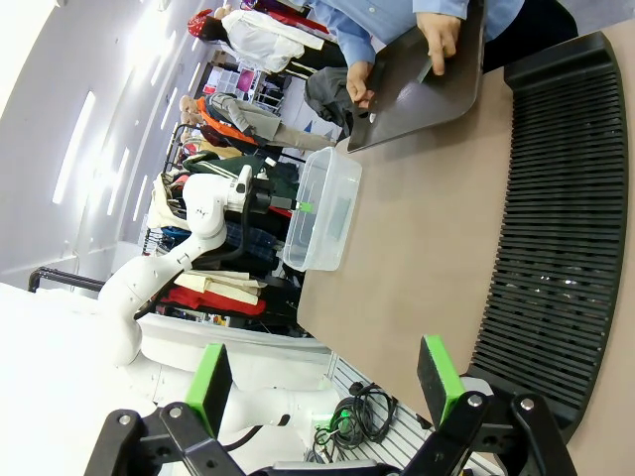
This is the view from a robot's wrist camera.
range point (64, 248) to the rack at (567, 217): 423 cm.
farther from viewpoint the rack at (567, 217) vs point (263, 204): Point (263, 204).
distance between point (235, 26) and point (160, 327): 206 cm.
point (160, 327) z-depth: 199 cm.
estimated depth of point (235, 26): 211 cm.
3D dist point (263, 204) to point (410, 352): 53 cm.
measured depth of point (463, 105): 48 cm.
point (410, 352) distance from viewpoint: 59 cm.
